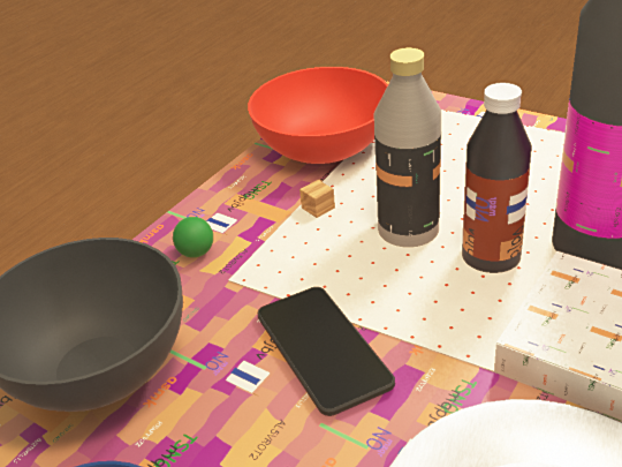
Determine whether the bottle seen at 408,155 is located at a distance greater than 0.32 m from the camera.
=> yes
Report the point-to-point distance between the bowl seen at 78,323 and the bottle seen at 408,155. (in metres)
=> 0.347
How far apart, point to point, are the point at 286,323 and the block seen at 317,198 (metres)?
=> 0.175
Does the bowl seen at 78,323 fall at a range of less than 0.4 m from the camera?
=> no
dist the point at 341,149 to the point at 61,121 (metres)?
=> 1.822
Is the point at 61,121 less than 5 m out from the lens?
=> yes
I need the actual distance from the point at 414,121 to the point at 338,409, not the on-screen one. (in metres)
=> 0.268
Distance from the point at 99,136 to the point at 59,78 (metres)?
=> 0.491
